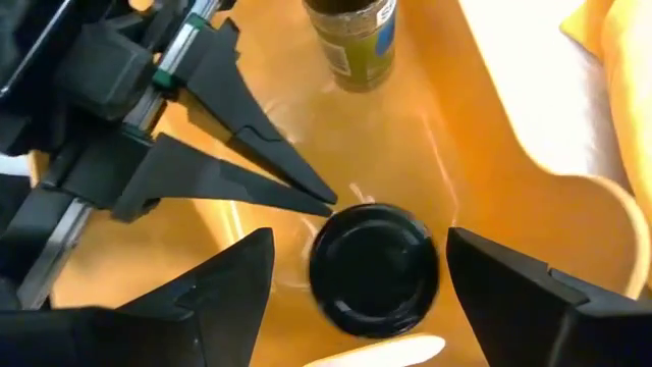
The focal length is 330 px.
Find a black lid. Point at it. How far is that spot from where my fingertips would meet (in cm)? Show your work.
Where the fingertips would meet: pixel (364, 240), depth ≈ 10.9 cm
Black lid: pixel (375, 268), depth ≈ 11.5 cm
Ahead = object depth − fingertip depth = 11.5 − 10.9 = 0.6 cm
Right of the fingertips ≈ 0.4 cm
Down from the fingertips ≈ 1.1 cm
Total distance = √(ahead² + right² + down²) = √(0.6² + 0.4² + 1.1²) = 1.3 cm
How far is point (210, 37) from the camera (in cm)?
10.7
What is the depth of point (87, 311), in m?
0.036
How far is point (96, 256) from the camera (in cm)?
14.7
